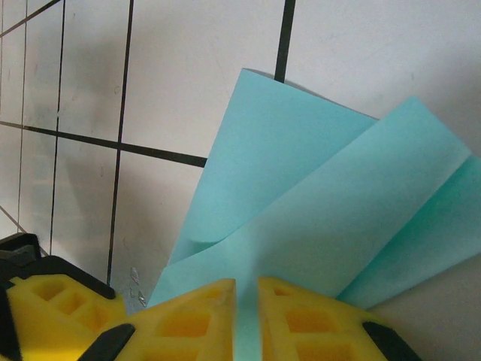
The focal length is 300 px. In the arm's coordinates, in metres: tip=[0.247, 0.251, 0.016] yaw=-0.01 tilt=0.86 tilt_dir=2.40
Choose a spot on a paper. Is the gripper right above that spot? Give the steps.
Paper: pixel (321, 232)
Going straight down, the gripper lands at: (258, 289)
Offset right in the picture ≈ 0.023 m
Offset up in the picture ≈ 0.020 m
Picture right, in the arm's axes = (cos(yaw), sin(yaw)) = (cos(-0.01), sin(-0.01)) = (1.000, -0.010)
Picture up, in the arm's axes = (-sin(yaw), cos(yaw)) = (0.010, 1.000)
Move = offset right · picture right + offset up · picture up = 0.023 · (1.000, -0.010) + 0.020 · (0.010, 1.000) = (0.023, 0.020) m
New position = tip + move = (0.247, 0.251) + (0.023, 0.020) = (0.270, 0.271) m
Distance to move = √(0.023² + 0.020²) = 0.030 m
Lined up (within 0.02 m)? 0.030 ≥ 0.02, so no
